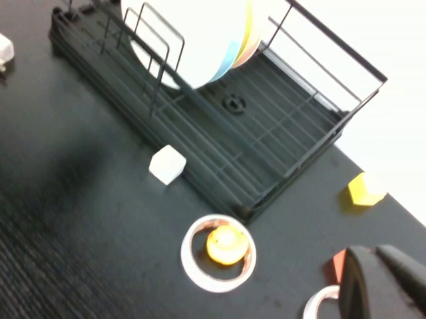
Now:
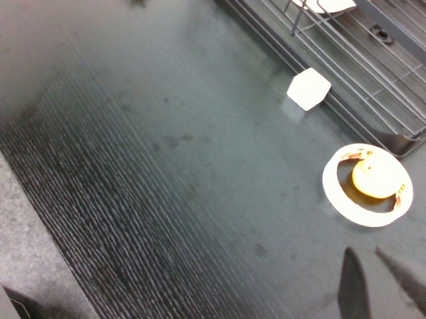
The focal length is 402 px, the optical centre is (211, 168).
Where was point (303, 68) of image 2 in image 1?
[163, 144]
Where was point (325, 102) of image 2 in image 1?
[184, 174]
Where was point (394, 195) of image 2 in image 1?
[243, 258]
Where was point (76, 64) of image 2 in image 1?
out of view
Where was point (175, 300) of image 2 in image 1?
out of view
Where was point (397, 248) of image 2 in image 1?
[245, 307]
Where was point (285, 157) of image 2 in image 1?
[146, 234]
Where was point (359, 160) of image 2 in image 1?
[213, 229]
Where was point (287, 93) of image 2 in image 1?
[149, 169]
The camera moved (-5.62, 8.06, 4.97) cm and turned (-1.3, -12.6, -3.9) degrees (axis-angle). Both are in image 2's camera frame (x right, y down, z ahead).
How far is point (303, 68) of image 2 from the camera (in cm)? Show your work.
Same point in image 1: (163, 144)
Lens distortion: small
Without the rotation = (163, 144) rotated by (1.3, 12.6, 3.9) degrees = (254, 135)
Parallax in y = 135 - 68 = 67 px
Pixels from centre = 135 - 168 = -33 px
Depth = (focal length * move down - pixels from centre * move ahead) / parallax = (402 * 8.06 - (-33) * 4.97) / 67 = (3240.12 - (-164.01)) / 67 = 3404.13 / 67 = 50.8 cm
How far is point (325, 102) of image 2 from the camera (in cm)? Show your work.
Same point in image 1: (184, 174)
Lens distortion: small
Without the rotation = (184, 174) rotated by (1.3, 12.6, 3.9) degrees = (273, 166)
Parallax in y = 166 - 102 = 64 px
Pixels from centre = 166 - 168 = -2 px
Depth = (focal length * move down - pixels from centre * move ahead) / parallax = (402 * 8.06 - (-2) * 4.97) / 64 = (3240.12 - (-9.94)) / 64 = 3250.06 / 64 = 50.8 cm
